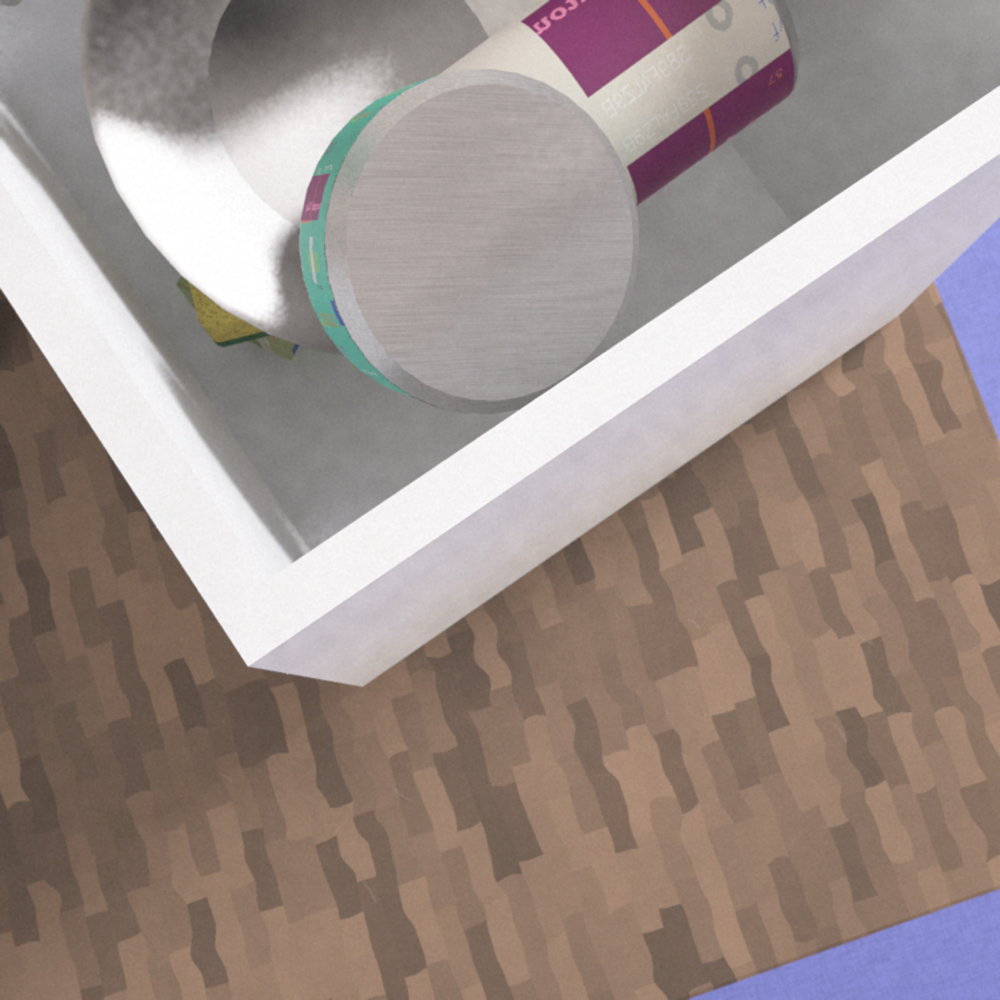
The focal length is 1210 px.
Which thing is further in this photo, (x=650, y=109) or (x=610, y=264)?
(x=650, y=109)

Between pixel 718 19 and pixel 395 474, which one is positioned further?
pixel 395 474

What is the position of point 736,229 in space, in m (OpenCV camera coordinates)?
(0.096, -0.110, 0.492)

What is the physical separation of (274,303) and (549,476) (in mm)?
141

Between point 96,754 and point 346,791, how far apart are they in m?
0.096

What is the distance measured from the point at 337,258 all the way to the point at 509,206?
4.5cm

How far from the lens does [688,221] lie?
1.615ft

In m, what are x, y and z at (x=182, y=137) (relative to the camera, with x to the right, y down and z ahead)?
(-0.098, -0.112, 0.372)

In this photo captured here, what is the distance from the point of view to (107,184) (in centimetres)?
49.3

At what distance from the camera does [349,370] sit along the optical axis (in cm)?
48.1

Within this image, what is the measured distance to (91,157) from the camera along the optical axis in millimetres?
495

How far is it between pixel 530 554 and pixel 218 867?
0.557ft

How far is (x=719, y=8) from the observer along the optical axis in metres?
0.334

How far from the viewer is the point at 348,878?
0.450 meters

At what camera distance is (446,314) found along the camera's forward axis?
299 millimetres

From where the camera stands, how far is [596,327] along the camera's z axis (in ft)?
1.035

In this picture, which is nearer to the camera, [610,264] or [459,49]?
[610,264]

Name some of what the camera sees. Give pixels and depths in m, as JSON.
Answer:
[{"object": "can", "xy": [470, 240], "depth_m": 0.297}]
